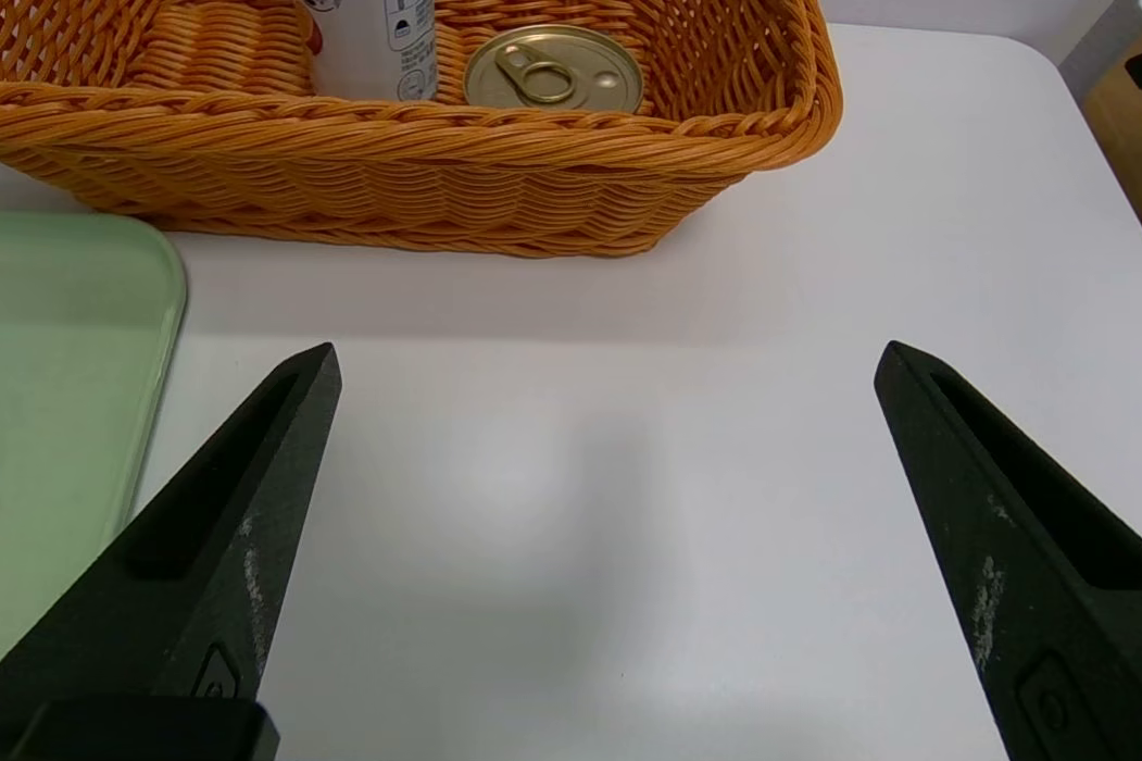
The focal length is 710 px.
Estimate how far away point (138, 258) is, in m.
0.27
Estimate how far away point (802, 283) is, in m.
0.30
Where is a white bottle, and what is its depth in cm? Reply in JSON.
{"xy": [372, 41], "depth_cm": 24.9}
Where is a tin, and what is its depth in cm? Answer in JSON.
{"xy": [551, 66], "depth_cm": 26.8}
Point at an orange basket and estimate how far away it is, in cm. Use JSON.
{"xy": [140, 99], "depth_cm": 18.8}
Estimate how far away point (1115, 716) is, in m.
0.07
